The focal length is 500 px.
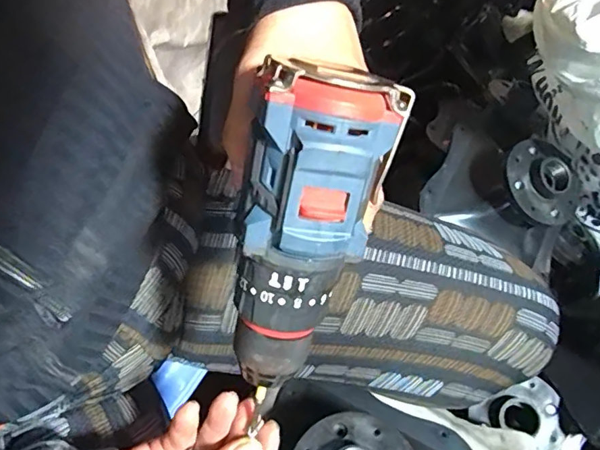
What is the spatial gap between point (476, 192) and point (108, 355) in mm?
424

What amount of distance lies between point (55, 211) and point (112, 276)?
0.106 meters

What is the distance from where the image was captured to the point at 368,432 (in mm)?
371

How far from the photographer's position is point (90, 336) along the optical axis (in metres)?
0.309

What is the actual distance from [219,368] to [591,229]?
508mm

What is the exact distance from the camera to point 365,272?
399mm

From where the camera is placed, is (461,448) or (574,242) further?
(574,242)

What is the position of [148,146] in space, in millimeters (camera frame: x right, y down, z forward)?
(-94, -48, 310)

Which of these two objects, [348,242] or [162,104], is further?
[162,104]

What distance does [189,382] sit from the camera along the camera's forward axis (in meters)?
0.508

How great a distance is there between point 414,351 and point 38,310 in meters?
0.274

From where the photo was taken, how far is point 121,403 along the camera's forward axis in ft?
1.243

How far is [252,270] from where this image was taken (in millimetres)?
219

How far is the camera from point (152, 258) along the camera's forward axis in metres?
0.345

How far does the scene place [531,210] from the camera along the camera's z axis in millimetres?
514

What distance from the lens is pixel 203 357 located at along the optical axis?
440 millimetres

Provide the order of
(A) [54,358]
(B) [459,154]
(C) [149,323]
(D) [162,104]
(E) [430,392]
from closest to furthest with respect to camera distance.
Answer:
(A) [54,358] → (D) [162,104] → (C) [149,323] → (E) [430,392] → (B) [459,154]

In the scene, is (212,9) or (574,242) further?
(212,9)

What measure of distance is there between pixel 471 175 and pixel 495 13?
86.8 cm

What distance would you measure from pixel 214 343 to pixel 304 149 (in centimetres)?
28.1

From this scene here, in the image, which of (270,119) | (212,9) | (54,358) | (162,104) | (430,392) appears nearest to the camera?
(270,119)

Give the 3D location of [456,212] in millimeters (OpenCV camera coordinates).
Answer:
(173, -13, 546)

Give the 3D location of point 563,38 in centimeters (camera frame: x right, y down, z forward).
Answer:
(22.2, -15.7, 41.9)
